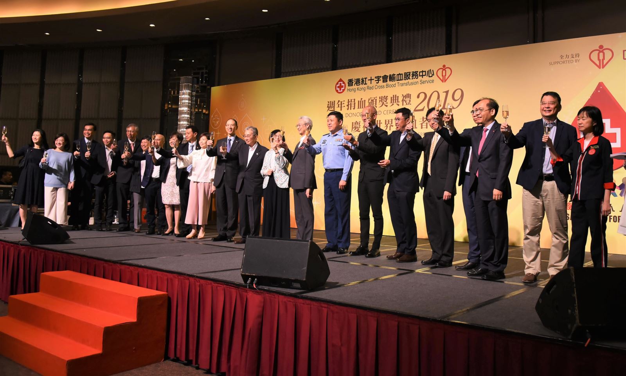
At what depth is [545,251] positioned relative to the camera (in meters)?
5.70

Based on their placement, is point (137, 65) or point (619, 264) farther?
point (137, 65)

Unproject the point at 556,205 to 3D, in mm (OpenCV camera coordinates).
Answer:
(1739, 129, 3314)

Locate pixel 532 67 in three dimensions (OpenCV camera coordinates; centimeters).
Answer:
(289, -158, 611)

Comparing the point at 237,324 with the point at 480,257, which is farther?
the point at 480,257

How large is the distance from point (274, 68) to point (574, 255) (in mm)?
7089

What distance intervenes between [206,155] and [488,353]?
441cm

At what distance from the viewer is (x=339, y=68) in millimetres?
8453

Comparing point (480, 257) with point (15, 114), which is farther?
point (15, 114)

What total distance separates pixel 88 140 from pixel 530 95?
19.9ft

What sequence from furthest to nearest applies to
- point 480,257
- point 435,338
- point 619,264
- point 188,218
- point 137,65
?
point 137,65 → point 188,218 → point 619,264 → point 480,257 → point 435,338

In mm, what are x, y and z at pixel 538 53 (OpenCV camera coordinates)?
(2945, -1765, 6070)

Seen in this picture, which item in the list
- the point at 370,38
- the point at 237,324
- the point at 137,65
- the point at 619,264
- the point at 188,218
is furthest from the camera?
the point at 137,65

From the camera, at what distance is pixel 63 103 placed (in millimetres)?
10555

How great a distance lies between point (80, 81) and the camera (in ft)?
34.6

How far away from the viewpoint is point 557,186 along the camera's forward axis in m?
3.30

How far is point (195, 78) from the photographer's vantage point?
9.86m

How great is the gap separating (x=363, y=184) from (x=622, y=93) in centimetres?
343

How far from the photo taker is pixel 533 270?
3.36 metres

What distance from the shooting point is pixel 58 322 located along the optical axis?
301cm

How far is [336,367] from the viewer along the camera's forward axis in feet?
7.95

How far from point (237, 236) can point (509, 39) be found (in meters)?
4.93

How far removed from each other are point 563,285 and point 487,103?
1.94m
